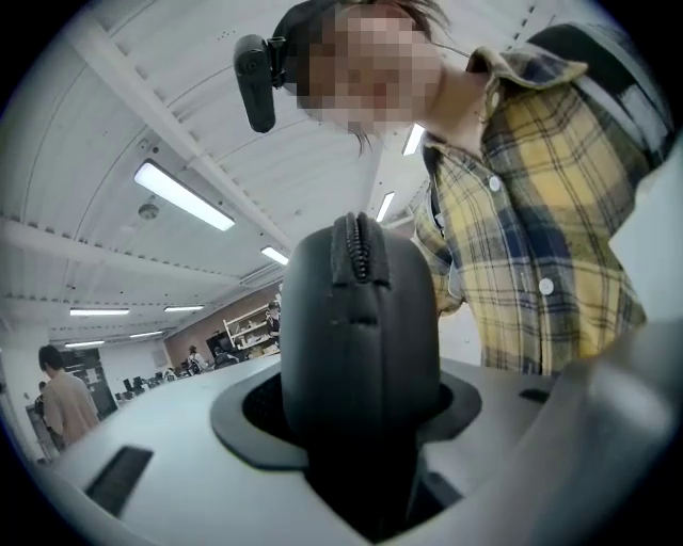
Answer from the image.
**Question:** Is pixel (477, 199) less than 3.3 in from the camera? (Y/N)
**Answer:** N

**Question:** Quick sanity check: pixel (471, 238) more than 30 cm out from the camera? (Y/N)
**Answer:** N

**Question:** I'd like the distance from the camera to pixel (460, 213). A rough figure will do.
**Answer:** about 8 in

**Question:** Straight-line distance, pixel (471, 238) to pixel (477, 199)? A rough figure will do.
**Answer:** about 2 in

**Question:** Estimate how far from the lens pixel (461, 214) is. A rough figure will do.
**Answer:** about 8 in

